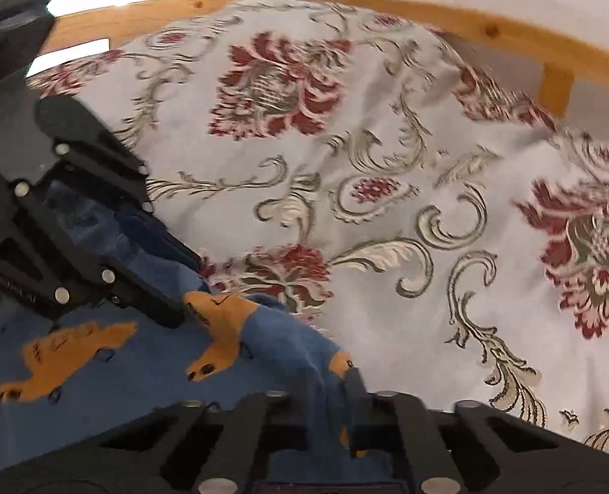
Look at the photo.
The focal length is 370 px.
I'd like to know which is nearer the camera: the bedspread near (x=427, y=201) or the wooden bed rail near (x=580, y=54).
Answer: the bedspread
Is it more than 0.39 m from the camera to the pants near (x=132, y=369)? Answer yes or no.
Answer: no
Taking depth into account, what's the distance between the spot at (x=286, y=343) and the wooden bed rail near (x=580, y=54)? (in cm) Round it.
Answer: 53 cm
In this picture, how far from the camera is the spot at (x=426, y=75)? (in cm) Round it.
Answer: 41 cm
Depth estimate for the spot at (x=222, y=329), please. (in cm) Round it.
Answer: 18 cm
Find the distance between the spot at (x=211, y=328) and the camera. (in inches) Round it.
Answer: 7 in
